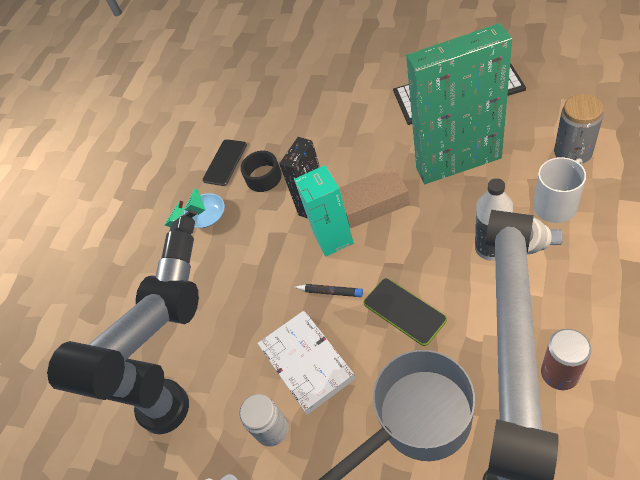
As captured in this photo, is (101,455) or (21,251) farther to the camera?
(21,251)

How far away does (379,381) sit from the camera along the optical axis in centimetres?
105.1

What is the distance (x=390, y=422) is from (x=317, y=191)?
453 mm

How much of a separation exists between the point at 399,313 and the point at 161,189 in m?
0.707

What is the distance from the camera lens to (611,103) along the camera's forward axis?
55.28 inches

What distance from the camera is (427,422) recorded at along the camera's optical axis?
1.076m

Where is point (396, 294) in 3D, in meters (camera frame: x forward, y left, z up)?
(1.225, -0.156, -0.111)

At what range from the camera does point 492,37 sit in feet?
3.653

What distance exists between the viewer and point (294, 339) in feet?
3.914

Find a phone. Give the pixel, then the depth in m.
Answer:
(224, 162), 1.526 m

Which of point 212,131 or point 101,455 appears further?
point 212,131

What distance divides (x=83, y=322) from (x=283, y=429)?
1.820ft

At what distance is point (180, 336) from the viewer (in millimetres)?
1277

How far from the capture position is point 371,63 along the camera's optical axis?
164.0cm

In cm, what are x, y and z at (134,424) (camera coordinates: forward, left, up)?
(118.5, 36.7, -36.5)

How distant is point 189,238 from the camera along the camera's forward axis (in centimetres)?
113.0

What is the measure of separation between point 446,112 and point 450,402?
22.28 inches

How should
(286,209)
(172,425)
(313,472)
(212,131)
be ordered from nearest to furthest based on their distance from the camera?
(313,472) → (172,425) → (286,209) → (212,131)
